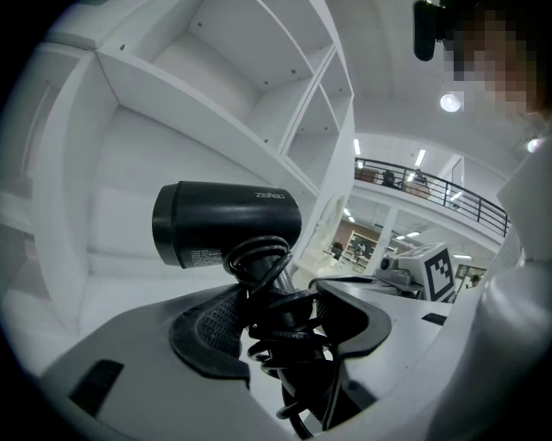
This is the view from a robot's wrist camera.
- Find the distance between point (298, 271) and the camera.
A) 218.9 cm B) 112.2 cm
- B)
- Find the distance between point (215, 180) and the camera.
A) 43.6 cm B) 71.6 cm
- A)
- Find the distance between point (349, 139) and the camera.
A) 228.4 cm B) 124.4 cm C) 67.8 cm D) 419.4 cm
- B)
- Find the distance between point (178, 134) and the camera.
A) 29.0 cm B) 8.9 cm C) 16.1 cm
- A)
